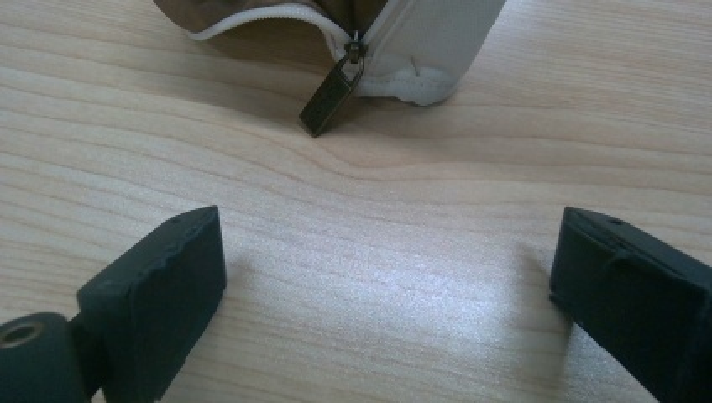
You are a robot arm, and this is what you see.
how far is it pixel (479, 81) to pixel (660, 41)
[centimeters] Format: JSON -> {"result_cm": 7.8}
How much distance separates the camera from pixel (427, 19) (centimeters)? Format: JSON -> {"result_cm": 9.7}
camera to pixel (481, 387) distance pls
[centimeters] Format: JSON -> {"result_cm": 8.9}
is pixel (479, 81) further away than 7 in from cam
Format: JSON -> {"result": false}
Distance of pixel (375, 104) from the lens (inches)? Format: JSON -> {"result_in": 5.1}
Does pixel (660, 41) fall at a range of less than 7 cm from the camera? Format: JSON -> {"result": false}
